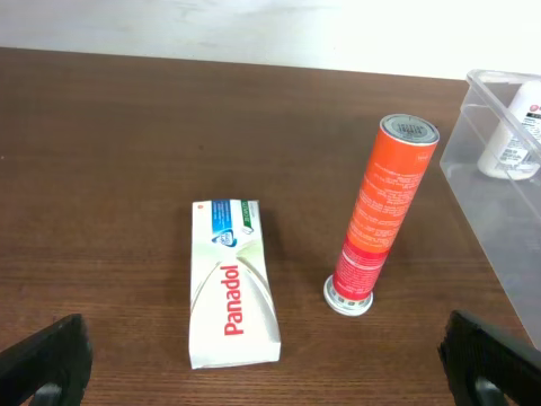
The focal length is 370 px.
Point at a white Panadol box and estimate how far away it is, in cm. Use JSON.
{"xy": [232, 316], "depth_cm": 21.1}
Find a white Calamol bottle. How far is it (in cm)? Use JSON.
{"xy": [506, 162], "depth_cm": 28.4}
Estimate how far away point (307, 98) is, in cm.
49.2
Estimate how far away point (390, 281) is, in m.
0.28
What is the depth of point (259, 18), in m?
0.52
